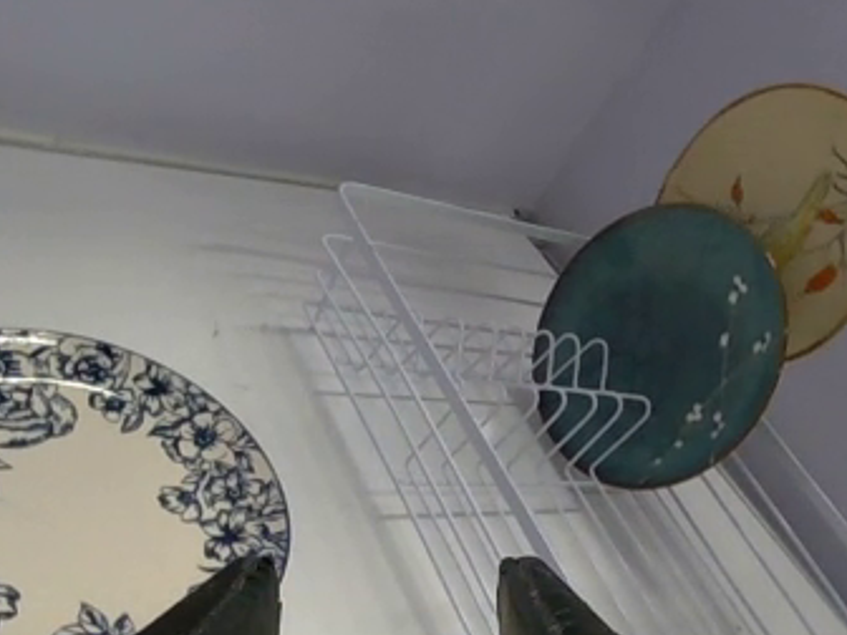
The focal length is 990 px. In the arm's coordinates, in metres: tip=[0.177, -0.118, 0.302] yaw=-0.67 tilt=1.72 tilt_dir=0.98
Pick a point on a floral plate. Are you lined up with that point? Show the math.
Floral plate: at (21, 490)
Going straight down, the gripper lands: below the picture
Gap right in the picture ≈ -0.063 m
Gap up in the picture ≈ 0.239 m
Picture right, in the arm's axes = (cos(yaw), sin(yaw)) = (cos(-0.67), sin(-0.67)) = (0.784, -0.621)
Picture up, in the arm's axes = (-sin(yaw), cos(yaw)) = (0.621, 0.784)
Move = gap right × picture right + gap up × picture up = -0.063 × (0.784, -0.621) + 0.239 × (0.621, 0.784) = (0.099, 0.226) m
Target = tip + move = (0.177, -0.118) + (0.099, 0.226) = (0.276, 0.108) m
Length of the move = √(0.099² + 0.226²) = 0.247 m
Lined up (within 0.02 m)? 0.247 ≥ 0.02, so no
